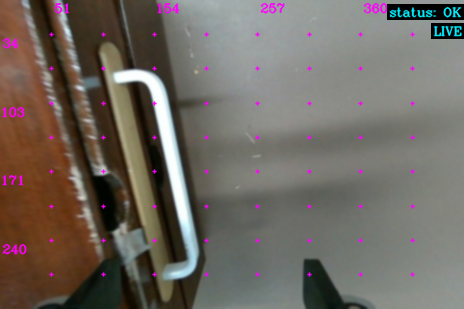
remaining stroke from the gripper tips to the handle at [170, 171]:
8.0 centimetres
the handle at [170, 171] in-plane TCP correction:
left: 3.7 centimetres; up: 3.9 centimetres
